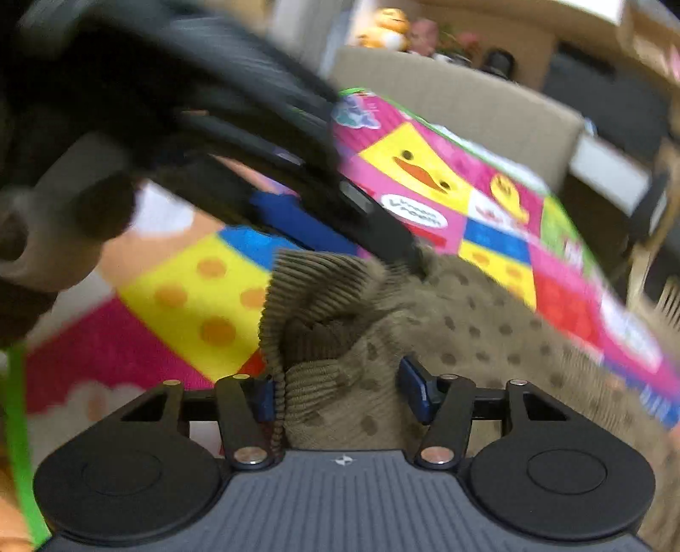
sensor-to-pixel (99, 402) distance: 12.2 centimetres.
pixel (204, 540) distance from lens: 3.3 centimetres.
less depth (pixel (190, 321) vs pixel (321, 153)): Pixel (321, 153).
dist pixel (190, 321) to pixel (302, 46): 266.0 centimetres.
